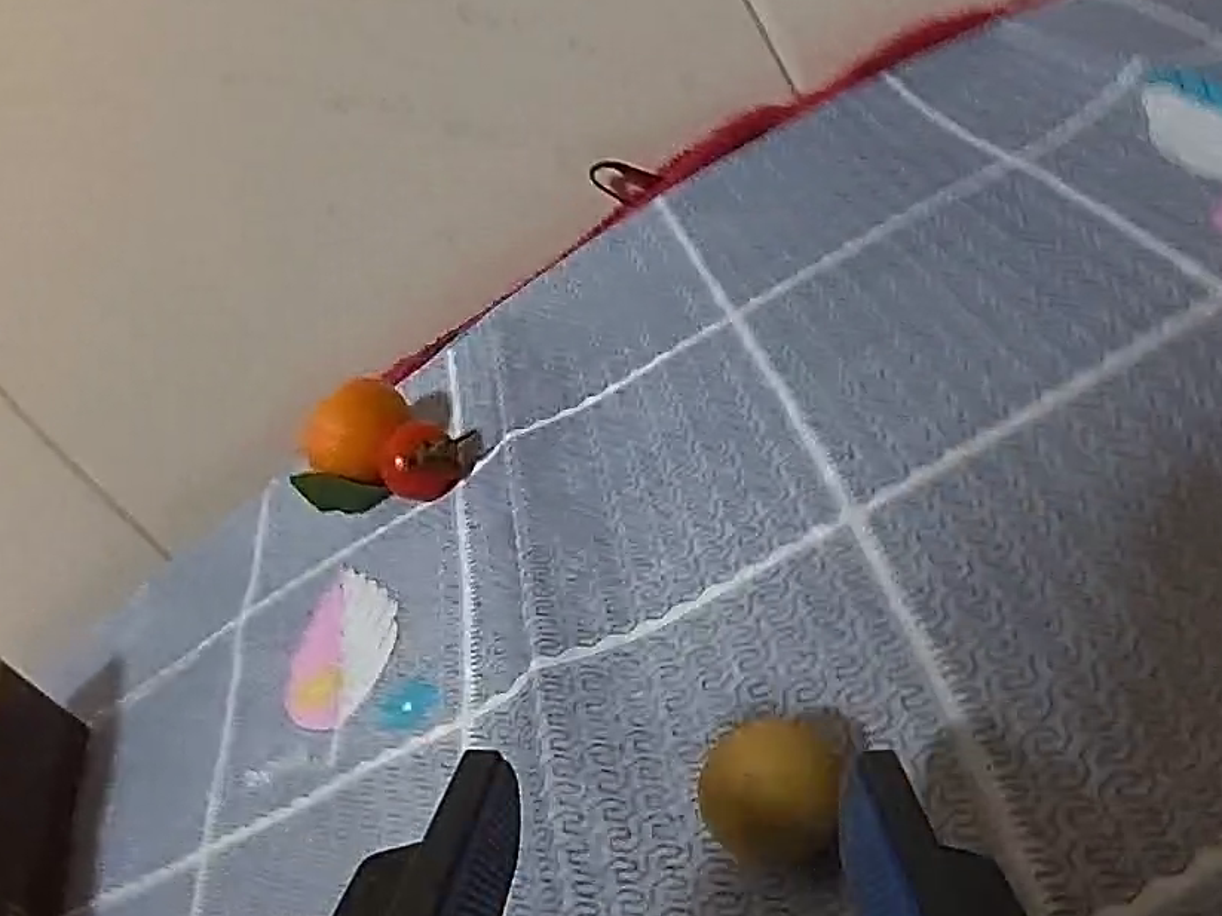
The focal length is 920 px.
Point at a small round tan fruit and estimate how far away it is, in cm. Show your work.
Pixel: (766, 787)
Edge pixels: (769, 719), (769, 864)
Apparent size = 864 - 719 = 145 px
Actual size: about 2.5 cm
Depth = focal length * actual size / apparent size = 920 * 2.5 / 145 = 15.9 cm
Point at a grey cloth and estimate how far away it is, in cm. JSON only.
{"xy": [931, 432], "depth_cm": 20.6}
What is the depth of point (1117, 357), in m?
0.19
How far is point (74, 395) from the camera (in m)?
0.38
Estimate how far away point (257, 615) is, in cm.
31.9
